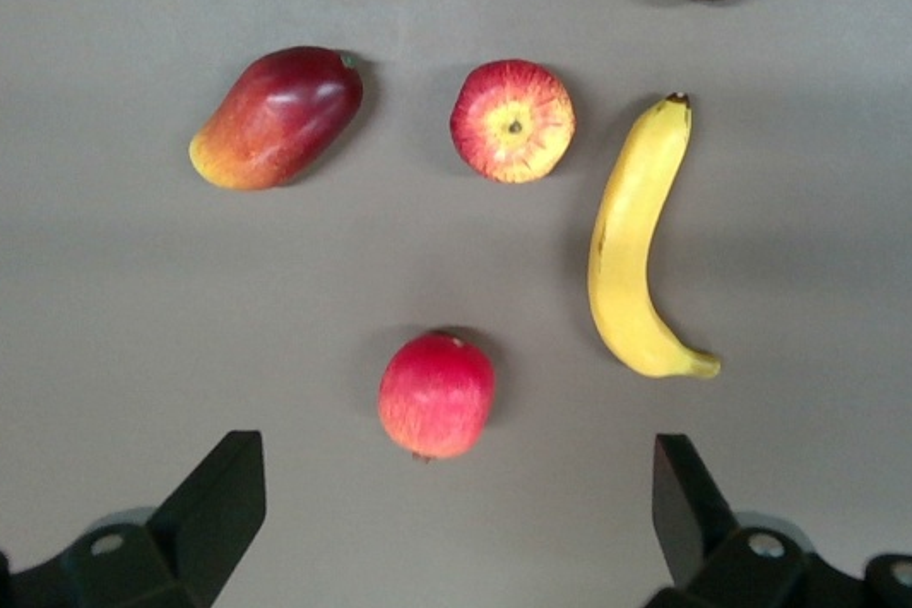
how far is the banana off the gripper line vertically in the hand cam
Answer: Should be 2.6cm up.
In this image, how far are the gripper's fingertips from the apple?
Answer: approx 24.2cm
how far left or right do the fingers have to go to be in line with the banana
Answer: Estimate: 9.5cm right.
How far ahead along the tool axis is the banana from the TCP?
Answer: 25.2cm in the pointing direction.
